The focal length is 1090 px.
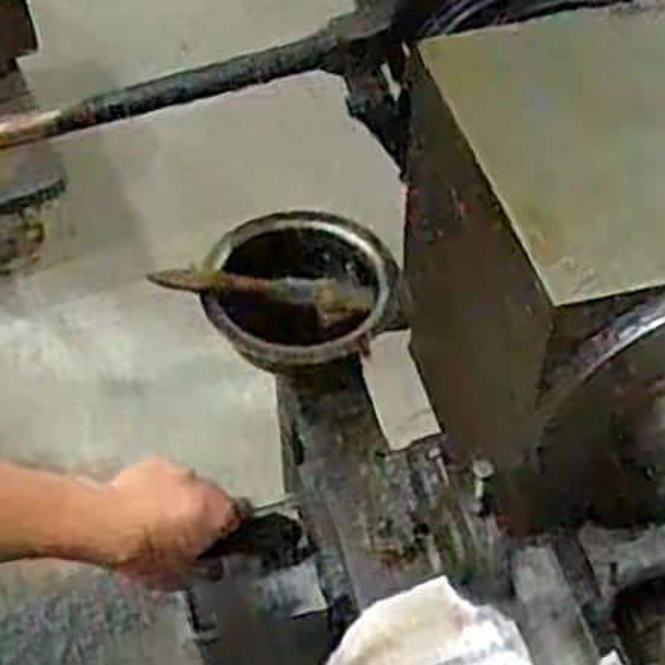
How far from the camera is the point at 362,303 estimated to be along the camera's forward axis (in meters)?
0.738

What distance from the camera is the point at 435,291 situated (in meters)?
0.734

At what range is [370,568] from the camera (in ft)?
2.261

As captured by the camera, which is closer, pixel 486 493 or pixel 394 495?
pixel 486 493

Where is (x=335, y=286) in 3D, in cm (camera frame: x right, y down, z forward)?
(0.2, -3.1, 74.4)

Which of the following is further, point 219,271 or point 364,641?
point 219,271

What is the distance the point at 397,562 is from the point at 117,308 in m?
1.168

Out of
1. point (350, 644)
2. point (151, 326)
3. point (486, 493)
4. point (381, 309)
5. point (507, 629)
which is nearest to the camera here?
point (486, 493)

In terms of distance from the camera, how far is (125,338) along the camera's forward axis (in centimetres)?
178.2

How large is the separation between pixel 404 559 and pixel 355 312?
16.6 cm

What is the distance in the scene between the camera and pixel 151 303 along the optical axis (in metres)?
1.761

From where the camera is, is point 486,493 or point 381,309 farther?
point 381,309

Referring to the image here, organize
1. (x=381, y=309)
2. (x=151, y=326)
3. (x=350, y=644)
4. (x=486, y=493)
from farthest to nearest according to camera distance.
1. (x=151, y=326)
2. (x=381, y=309)
3. (x=350, y=644)
4. (x=486, y=493)

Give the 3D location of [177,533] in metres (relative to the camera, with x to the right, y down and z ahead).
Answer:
(-0.091, 0.118, 0.633)

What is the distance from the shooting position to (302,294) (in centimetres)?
74.1

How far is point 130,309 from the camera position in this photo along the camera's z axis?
1.769m

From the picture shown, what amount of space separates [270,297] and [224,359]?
102.4cm

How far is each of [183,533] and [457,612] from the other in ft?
0.533

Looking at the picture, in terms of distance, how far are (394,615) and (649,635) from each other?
159 mm

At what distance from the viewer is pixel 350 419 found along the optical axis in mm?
766

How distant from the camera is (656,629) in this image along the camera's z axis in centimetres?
53.0

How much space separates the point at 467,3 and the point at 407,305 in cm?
21.2

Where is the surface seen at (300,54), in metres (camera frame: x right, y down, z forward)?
(-0.019, -0.164, 0.640)
